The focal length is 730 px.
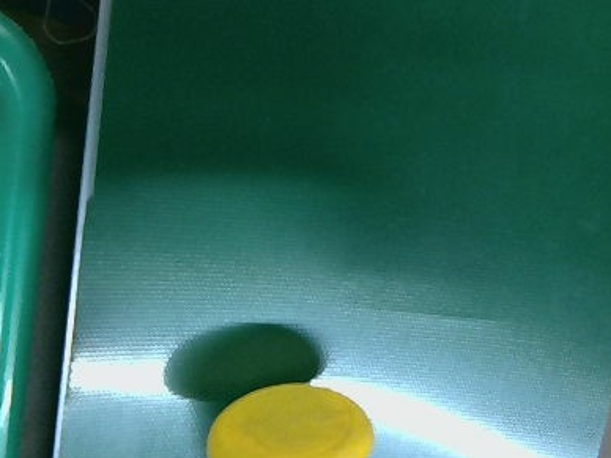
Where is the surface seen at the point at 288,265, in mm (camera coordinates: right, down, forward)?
(-4, 9, 175)

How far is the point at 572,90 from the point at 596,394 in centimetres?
8.6

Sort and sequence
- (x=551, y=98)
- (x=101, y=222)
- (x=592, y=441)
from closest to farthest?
(x=101, y=222) < (x=551, y=98) < (x=592, y=441)

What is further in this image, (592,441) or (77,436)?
(592,441)

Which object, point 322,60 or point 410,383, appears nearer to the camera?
point 322,60

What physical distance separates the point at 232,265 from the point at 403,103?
56mm

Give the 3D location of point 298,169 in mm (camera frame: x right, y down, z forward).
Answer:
(-2, -14, 170)

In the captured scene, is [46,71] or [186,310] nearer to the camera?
[186,310]

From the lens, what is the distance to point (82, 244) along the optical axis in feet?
0.53

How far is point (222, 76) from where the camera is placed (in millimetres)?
162

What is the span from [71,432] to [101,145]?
0.220ft

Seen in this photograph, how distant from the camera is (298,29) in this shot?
0.16m

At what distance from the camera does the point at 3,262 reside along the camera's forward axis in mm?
205

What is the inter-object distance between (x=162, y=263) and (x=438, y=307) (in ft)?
0.23

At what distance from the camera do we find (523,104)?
7.11 inches

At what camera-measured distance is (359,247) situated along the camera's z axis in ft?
0.59

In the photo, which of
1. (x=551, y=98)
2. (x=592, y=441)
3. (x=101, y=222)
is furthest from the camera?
(x=592, y=441)

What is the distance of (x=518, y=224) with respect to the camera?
18.8 centimetres

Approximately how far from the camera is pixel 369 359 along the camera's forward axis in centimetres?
18.6

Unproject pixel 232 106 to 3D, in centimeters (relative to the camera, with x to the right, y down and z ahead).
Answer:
(-1.6, -2.7, 16.4)

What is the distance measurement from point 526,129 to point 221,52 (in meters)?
0.08

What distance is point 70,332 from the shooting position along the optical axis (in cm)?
16.6

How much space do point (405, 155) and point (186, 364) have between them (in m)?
0.07
